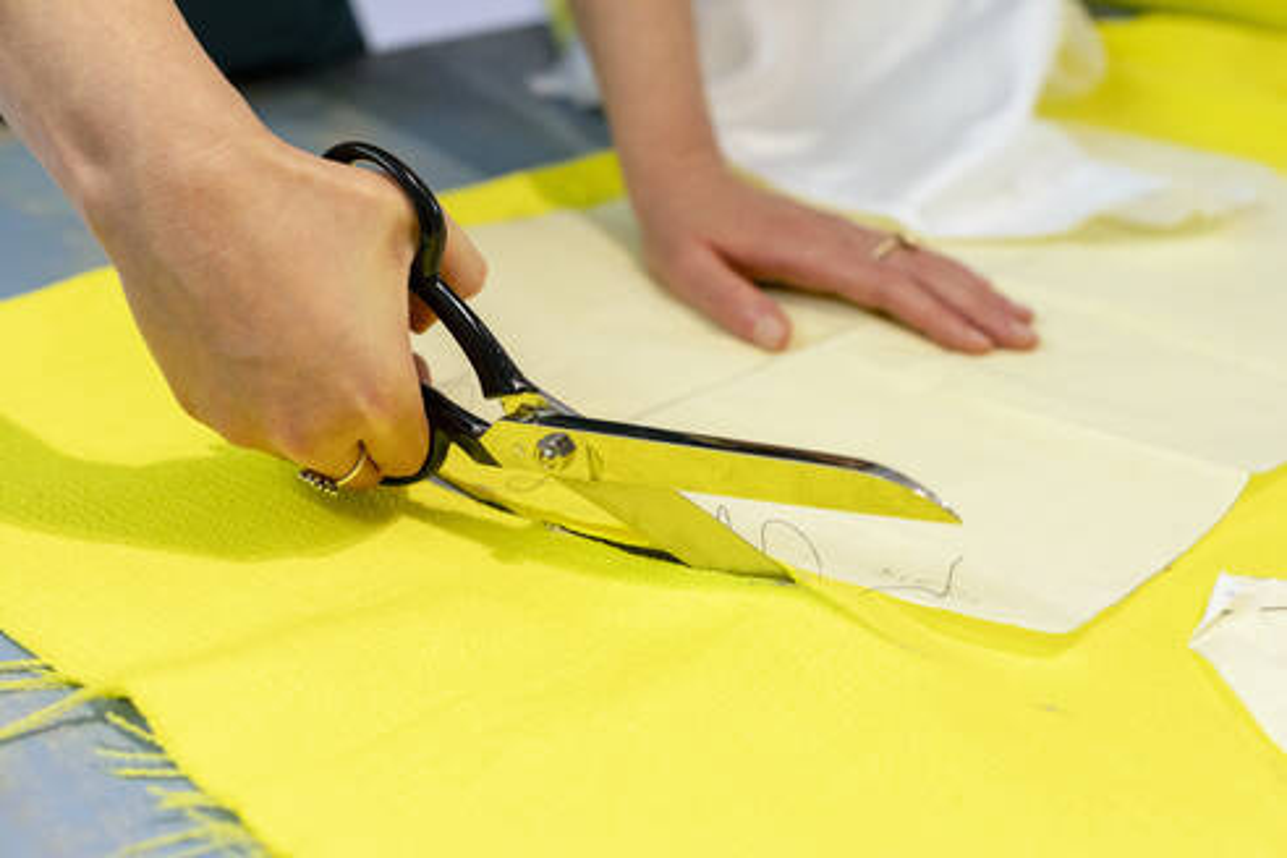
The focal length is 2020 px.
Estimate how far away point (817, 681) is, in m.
0.601
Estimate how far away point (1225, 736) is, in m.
0.591
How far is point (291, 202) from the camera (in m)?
0.597
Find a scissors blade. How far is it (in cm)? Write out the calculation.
Location: (702, 466)
Edges: (482, 440), (958, 519)
Apparent size = sqrt((958 - 482)**2 + (519 - 440)**2) = 483 px
Physical size ~ 14.4 cm
Distance = focal length * physical size / apparent size = 2020 * 14.4 / 483 = 60.2 cm
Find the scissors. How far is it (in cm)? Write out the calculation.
Location: (613, 446)
Edges: (330, 158), (958, 519)
Apparent size = sqrt((958 - 330)**2 + (519 - 158)**2) = 724 px
Physical size ~ 22.3 cm
Distance = focal length * physical size / apparent size = 2020 * 22.3 / 724 = 62.2 cm
